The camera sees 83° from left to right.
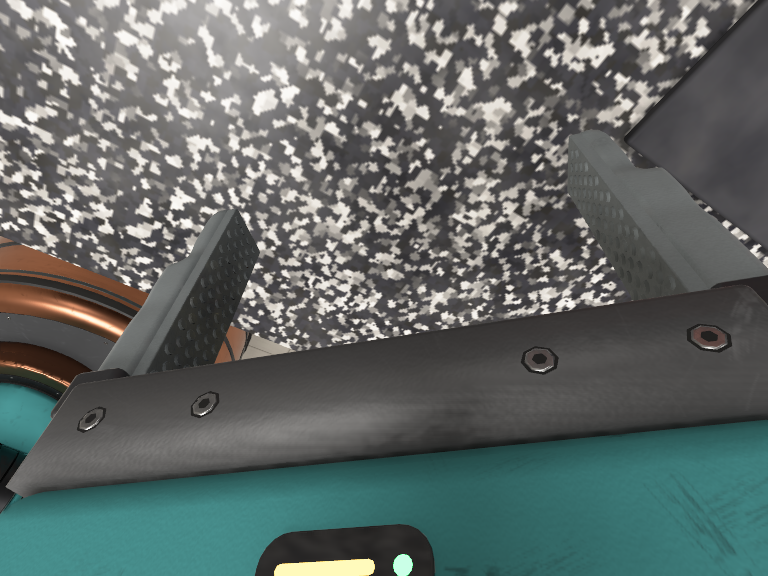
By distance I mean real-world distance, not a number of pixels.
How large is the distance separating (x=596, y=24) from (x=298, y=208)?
5.87 inches

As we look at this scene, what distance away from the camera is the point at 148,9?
16.7cm

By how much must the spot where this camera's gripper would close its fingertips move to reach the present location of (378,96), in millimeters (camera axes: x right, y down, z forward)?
(-7, -51, 36)

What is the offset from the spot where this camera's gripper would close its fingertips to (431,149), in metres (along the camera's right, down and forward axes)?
(0.017, -0.033, 0.051)

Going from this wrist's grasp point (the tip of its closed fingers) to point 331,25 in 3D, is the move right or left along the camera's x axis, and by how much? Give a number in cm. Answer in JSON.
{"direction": "left", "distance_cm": 2.5}

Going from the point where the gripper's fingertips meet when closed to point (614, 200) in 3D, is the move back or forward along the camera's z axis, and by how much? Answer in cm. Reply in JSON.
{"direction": "back", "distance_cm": 4.4}

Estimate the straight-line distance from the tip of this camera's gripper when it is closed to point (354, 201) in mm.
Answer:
72

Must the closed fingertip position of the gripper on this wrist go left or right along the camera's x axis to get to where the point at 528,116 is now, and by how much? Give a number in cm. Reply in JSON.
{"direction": "right", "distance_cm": 5.8}

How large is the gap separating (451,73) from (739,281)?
0.141m

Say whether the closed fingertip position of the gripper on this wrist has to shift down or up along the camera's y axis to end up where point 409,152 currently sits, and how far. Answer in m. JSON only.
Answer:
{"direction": "up", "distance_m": 0.032}

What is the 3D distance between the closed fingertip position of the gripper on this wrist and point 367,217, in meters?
0.076

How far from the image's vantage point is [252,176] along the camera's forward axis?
8.27 inches

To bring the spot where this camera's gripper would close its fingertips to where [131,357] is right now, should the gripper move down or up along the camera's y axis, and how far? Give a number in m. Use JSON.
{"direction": "down", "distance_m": 0.047}

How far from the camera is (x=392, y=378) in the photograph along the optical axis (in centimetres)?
6.3

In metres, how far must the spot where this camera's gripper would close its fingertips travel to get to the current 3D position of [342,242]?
0.089

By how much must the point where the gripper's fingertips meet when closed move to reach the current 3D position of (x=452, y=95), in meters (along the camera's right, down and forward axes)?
(0.024, -0.051, 0.035)

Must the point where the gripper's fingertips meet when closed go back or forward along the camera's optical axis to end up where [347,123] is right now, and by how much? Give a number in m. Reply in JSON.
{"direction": "forward", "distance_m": 0.044}

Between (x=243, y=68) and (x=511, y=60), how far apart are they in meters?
0.109

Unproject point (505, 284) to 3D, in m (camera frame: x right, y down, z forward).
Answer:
(0.070, -0.002, 0.251)

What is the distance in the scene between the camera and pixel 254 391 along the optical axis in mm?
67
